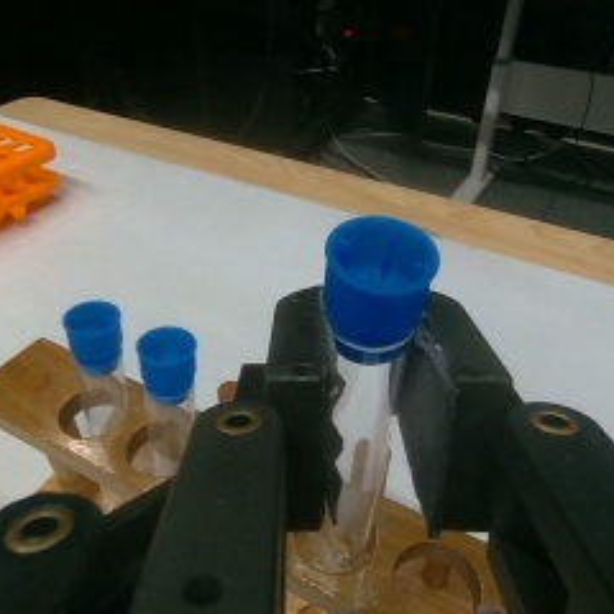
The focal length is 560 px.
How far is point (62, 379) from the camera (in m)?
0.197
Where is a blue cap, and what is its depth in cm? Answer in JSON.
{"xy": [93, 318], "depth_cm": 16.4}
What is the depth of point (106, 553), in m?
0.057
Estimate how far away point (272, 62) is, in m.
1.533
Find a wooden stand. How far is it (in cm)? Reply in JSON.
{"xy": [423, 576], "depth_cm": 14.9}
